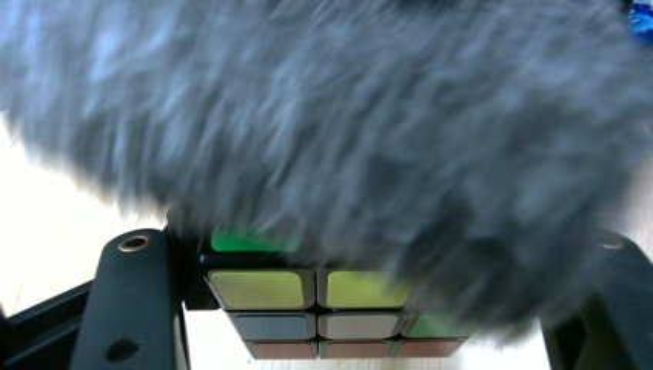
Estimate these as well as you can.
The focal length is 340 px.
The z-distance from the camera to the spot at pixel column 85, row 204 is 231 mm.
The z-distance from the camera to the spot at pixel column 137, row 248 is 75 mm.
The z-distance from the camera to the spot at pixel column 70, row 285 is 199 mm.
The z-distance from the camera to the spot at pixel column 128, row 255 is 73 mm.
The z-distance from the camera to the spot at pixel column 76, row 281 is 200 mm.
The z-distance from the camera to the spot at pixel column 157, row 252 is 73 mm.
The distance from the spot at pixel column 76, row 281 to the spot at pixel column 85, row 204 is 57 mm.
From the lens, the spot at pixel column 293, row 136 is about 57 mm away.
